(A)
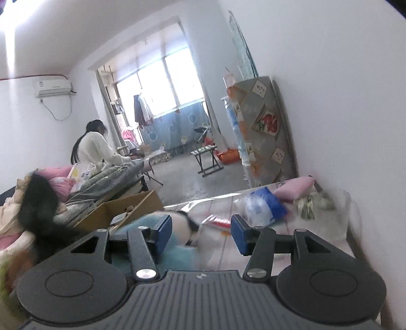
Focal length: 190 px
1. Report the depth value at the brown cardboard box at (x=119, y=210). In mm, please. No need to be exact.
about 673 millimetres
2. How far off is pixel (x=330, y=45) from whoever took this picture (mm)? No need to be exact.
about 186 millimetres
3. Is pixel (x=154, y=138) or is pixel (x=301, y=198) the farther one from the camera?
pixel (x=154, y=138)
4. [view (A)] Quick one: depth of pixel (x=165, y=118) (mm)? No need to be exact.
about 4024 millimetres
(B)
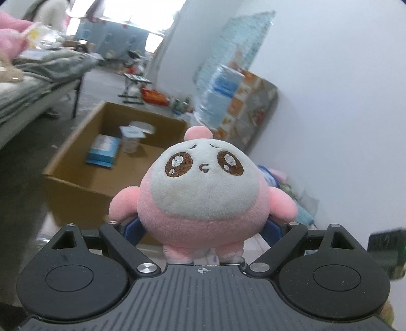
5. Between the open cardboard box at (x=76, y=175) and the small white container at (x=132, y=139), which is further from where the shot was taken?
the small white container
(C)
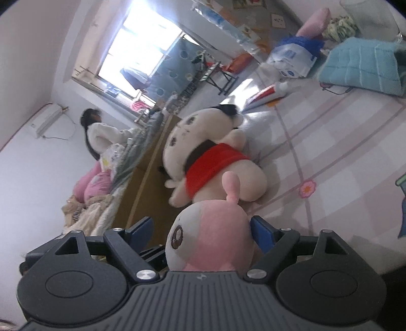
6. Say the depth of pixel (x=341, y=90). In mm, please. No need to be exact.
about 178 millimetres
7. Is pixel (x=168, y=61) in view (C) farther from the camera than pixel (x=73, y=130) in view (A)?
yep
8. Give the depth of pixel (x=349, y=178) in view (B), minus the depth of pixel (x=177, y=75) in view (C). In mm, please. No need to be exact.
-3156 millimetres
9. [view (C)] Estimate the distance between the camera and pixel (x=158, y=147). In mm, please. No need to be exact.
about 398 millimetres
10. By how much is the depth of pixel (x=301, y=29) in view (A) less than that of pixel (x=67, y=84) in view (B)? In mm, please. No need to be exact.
648 millimetres
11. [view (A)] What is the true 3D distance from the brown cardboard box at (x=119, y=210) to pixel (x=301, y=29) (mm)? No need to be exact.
about 788 millimetres
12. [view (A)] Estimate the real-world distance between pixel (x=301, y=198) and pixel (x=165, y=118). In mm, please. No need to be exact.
about 3987 millimetres
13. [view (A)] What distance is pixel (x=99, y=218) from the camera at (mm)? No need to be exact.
about 643 millimetres
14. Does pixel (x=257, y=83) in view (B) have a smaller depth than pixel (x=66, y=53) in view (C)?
yep
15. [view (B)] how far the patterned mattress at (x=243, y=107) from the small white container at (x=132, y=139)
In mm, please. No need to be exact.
about 625 millimetres
